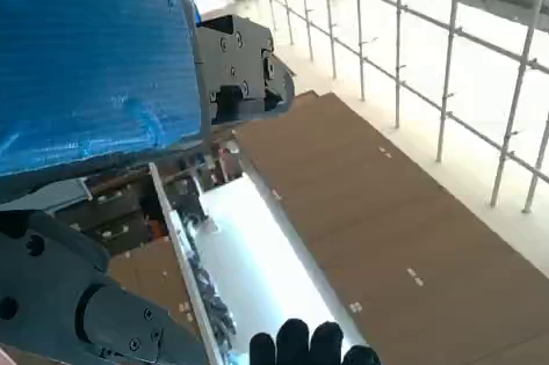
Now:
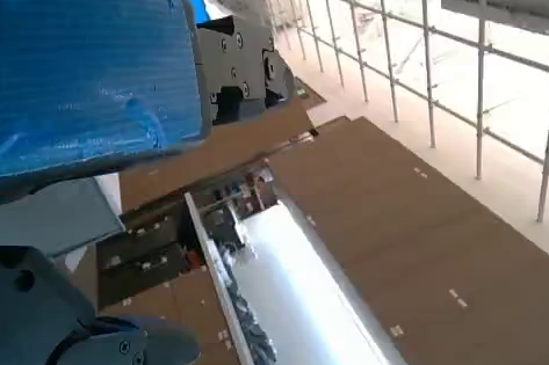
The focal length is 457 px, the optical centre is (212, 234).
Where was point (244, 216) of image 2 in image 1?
[208, 187]
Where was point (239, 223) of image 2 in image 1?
[203, 194]
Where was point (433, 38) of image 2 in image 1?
[405, 17]
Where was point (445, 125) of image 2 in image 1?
[409, 106]
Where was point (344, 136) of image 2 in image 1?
[313, 112]
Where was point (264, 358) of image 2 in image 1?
[224, 331]
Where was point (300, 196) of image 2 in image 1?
[266, 170]
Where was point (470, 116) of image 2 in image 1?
[435, 99]
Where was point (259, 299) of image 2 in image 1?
[221, 272]
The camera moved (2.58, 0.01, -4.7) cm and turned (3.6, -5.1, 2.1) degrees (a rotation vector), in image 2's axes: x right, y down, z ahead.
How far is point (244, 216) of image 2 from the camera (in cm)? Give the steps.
Same point in image 1: (208, 187)
Lens distortion: small
With the camera's turn undone = (208, 187) rotated by (-3.6, 5.1, -2.1) degrees = (247, 215)
Parallax in x = 247 - 244 = 3 px, too small to triangulate
Estimated depth: about 343.4 cm
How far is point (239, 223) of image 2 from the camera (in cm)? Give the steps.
Same point in image 1: (203, 194)
Lens distortion: small
With the camera's turn undone = (203, 194) rotated by (-3.6, 5.1, -2.1) degrees = (243, 222)
Parallax in x = 243 - 239 = 4 px, too small to triangulate
Estimated depth: about 342.3 cm
